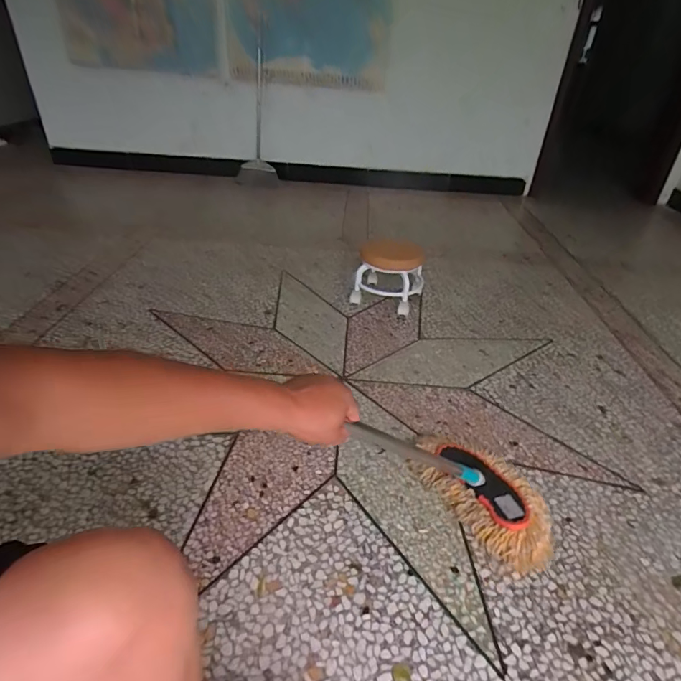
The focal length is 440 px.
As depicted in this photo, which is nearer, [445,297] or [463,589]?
[463,589]

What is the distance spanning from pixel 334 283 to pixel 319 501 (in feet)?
4.110

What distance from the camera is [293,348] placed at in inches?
61.78

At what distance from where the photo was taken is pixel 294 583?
85.4 centimetres

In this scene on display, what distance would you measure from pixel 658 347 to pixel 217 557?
5.801 ft

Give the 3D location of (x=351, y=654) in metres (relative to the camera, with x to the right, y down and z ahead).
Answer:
(0.019, 0.550, 0.757)

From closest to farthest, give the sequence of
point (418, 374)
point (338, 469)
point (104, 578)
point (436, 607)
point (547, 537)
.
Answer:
point (104, 578), point (436, 607), point (547, 537), point (338, 469), point (418, 374)

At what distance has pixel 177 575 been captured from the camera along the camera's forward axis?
1.222 feet

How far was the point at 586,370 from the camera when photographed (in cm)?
154.3

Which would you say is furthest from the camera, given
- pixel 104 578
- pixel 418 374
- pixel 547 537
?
pixel 418 374

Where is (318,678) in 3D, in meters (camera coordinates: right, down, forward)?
(-0.037, 0.568, 0.727)

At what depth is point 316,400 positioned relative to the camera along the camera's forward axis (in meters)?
0.499

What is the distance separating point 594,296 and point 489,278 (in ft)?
1.721

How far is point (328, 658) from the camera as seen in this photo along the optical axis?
2.462 feet

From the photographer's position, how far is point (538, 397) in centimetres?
137.8

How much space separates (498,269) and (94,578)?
2395 millimetres

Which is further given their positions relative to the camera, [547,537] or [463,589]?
[547,537]

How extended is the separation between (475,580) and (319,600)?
0.317 m

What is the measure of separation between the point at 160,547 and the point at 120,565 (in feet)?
0.125

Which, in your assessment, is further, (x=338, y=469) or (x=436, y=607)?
(x=338, y=469)

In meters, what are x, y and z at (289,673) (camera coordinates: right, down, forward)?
(-0.086, 0.563, 0.731)

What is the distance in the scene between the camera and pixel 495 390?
55.16 inches

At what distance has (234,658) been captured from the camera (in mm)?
746
